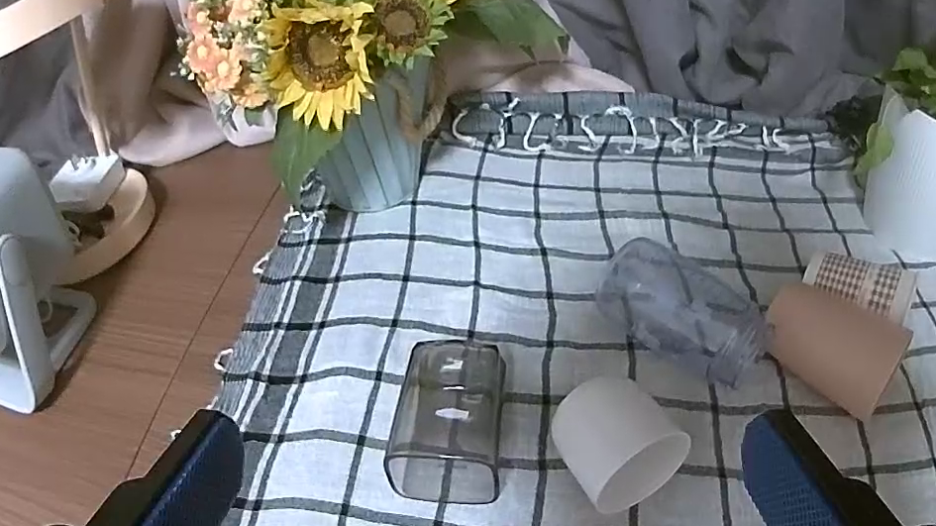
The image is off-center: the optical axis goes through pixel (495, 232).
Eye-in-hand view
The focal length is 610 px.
- If the camera's axes are x forward, y left, z up, what are the coordinates of the sunflower vase relative to the camera, in centimetres?
= (52.9, 11.6, 7.7)
